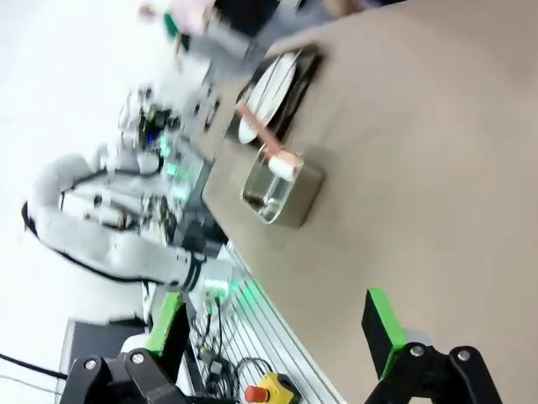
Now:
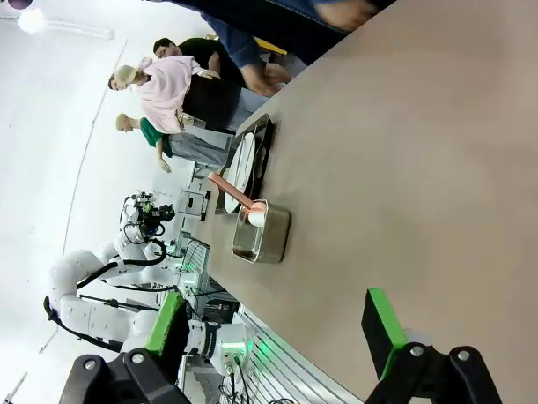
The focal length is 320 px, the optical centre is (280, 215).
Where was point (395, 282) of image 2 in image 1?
[447, 322]
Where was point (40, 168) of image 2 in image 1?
[47, 52]
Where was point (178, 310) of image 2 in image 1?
on the gripper
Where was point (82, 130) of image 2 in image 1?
[99, 18]
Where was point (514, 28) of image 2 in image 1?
out of view
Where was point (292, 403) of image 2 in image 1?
[270, 369]
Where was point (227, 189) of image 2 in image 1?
[255, 126]
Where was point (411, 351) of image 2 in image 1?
on the gripper
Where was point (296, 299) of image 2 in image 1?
[310, 280]
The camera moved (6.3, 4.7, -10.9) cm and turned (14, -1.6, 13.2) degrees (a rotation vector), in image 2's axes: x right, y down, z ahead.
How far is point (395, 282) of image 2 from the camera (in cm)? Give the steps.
Same point in image 1: (447, 322)
Lens distortion: too large to triangulate
Depth by eye ≈ 34.2 cm
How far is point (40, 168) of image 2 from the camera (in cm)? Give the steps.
Same point in image 1: (47, 52)
Lens distortion: too large to triangulate
Depth by eye ≈ 354.7 cm
